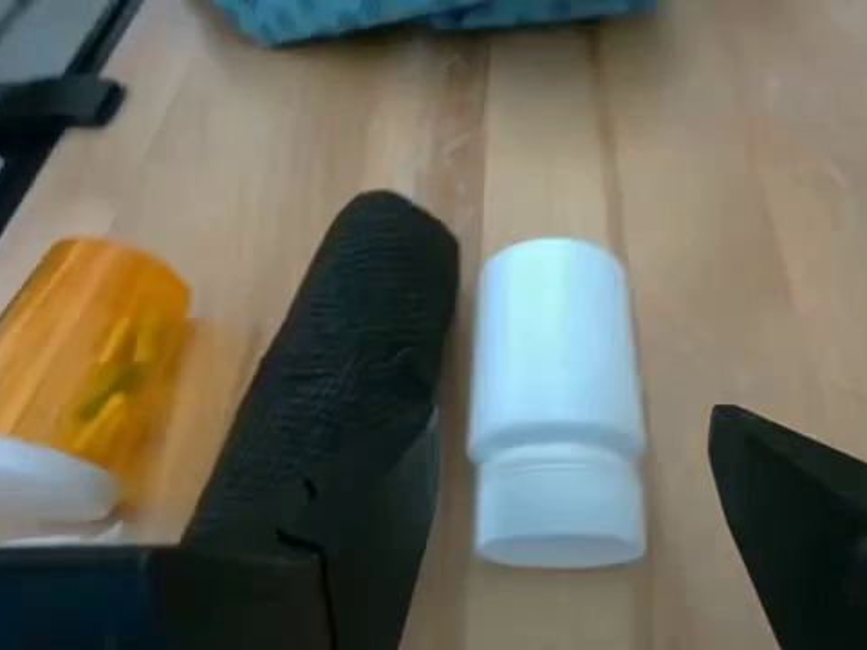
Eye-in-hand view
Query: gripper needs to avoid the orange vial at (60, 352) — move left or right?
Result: right
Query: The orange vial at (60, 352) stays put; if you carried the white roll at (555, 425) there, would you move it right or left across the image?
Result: left
